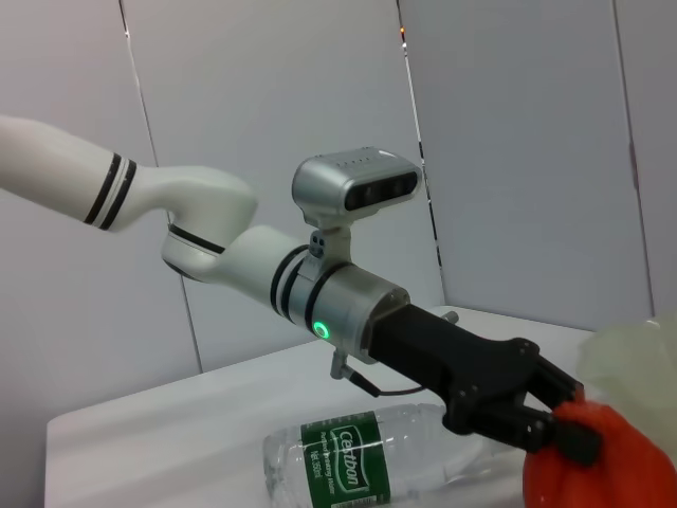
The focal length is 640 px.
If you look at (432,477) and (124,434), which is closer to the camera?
(432,477)

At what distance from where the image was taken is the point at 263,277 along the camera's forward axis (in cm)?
46.6

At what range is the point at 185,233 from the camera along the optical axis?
0.502 meters

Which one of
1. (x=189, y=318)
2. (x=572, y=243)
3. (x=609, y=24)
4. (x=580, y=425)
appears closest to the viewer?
(x=580, y=425)

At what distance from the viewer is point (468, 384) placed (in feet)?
1.208

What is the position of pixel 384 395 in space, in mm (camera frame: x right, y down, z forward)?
(40, 145, 664)

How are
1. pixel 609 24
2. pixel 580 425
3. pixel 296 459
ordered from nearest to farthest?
pixel 580 425, pixel 296 459, pixel 609 24

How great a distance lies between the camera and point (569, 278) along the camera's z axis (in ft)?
2.544

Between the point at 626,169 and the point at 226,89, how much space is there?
0.519m

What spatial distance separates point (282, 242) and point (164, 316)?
445 millimetres

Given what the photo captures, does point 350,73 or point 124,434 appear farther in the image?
point 350,73

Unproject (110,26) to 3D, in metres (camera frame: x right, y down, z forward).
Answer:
(-0.297, -0.289, 0.817)

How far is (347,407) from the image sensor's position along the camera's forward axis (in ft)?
2.144

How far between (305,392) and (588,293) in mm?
349

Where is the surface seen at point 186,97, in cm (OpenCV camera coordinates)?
(-21.2, -21.0, 85.9)

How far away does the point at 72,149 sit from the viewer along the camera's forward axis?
1.512ft

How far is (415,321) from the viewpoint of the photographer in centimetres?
41.6

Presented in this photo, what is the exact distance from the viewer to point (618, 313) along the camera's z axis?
71.9 centimetres

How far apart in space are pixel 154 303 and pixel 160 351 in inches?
2.62

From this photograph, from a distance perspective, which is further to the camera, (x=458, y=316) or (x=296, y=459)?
(x=458, y=316)

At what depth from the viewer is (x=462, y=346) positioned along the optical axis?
392mm

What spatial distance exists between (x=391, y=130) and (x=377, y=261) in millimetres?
204

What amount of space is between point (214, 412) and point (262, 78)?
0.461m
